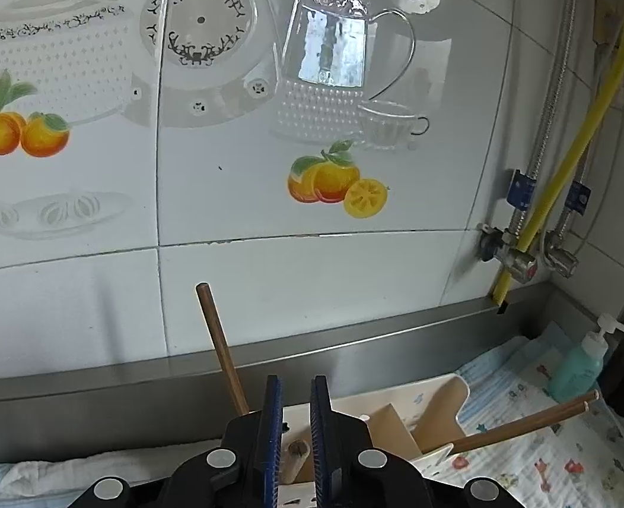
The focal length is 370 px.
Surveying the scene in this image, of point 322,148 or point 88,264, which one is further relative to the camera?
point 322,148

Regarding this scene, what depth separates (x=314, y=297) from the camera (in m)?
0.346

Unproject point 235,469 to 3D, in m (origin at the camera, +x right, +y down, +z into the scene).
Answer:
(-0.016, 0.044, 0.065)

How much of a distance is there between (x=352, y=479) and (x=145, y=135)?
22.8cm

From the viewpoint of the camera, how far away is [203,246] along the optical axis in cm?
27.1

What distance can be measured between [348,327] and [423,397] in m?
0.118

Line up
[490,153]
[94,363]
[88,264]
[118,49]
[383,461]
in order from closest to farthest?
1. [383,461]
2. [118,49]
3. [88,264]
4. [94,363]
5. [490,153]

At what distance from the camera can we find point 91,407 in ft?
0.829

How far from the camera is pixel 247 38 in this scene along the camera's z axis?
21.3 cm

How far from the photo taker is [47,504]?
21.6 cm

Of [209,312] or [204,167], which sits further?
[204,167]

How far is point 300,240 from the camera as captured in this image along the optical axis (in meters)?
0.309

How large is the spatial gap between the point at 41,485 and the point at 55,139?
30.3 centimetres

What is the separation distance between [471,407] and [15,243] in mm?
542

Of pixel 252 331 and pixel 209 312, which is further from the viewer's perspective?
pixel 252 331

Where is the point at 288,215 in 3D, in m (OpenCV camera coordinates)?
(-0.019, -0.031, 0.293)

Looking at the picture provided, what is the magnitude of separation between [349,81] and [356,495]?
27.0 cm

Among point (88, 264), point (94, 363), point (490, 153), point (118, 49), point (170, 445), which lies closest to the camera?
point (118, 49)

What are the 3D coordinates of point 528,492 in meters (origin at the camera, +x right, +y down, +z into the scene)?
(0.266, 0.274, 0.311)

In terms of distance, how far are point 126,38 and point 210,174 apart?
4.52 inches

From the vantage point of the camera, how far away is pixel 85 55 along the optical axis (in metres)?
0.170

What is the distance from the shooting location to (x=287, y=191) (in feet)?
0.928

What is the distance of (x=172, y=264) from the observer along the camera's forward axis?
266 millimetres
